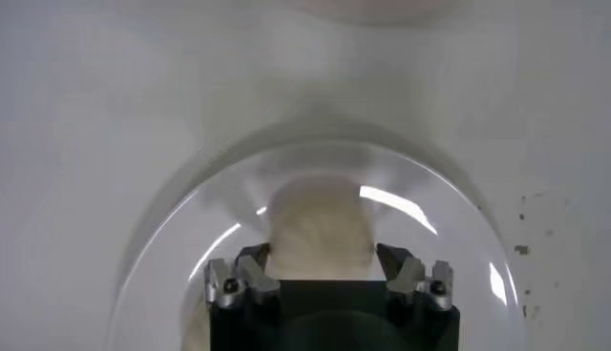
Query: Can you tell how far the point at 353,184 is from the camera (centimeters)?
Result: 24.3 cm
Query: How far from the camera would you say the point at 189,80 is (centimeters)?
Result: 23.9 cm
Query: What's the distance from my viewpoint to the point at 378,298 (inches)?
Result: 5.9 in
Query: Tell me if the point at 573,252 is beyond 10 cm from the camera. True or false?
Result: true
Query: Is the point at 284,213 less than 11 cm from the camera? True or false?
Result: false
